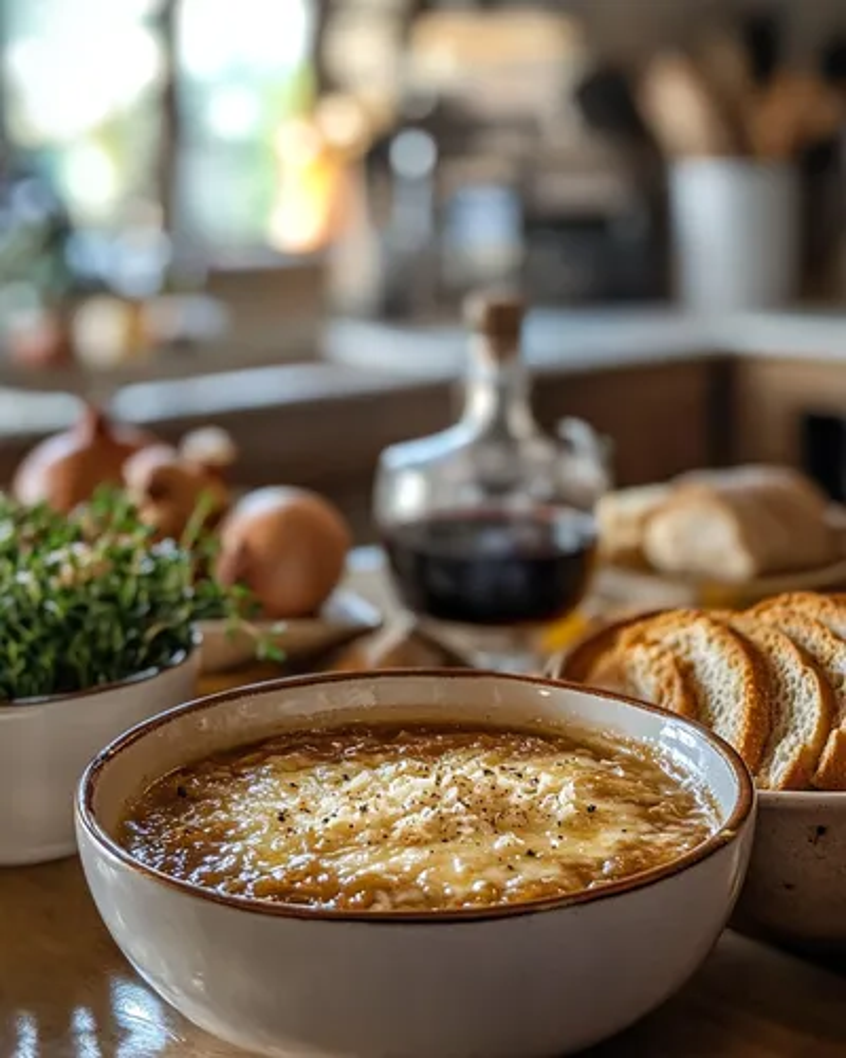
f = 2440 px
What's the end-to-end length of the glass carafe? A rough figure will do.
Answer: 0.2 metres
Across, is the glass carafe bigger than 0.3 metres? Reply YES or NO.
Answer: NO
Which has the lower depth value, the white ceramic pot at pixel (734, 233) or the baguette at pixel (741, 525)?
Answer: the baguette
